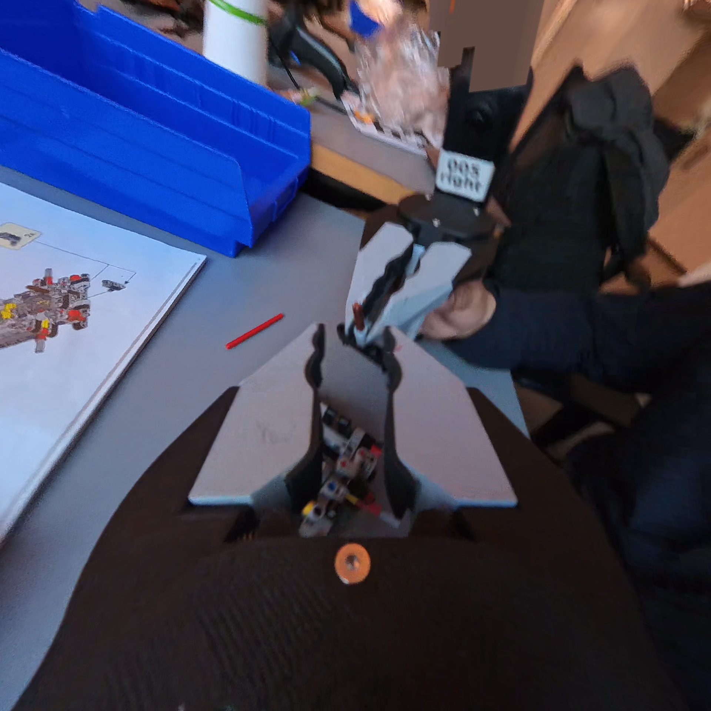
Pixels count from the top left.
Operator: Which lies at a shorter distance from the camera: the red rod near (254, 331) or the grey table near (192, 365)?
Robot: grey table
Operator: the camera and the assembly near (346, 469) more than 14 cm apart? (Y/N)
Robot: Y
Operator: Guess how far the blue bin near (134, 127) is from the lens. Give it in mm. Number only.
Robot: 223
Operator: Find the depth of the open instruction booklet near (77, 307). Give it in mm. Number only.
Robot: 216
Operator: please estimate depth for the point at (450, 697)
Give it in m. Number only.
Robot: 0.038
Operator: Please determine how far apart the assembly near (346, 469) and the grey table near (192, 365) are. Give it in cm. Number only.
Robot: 13.8
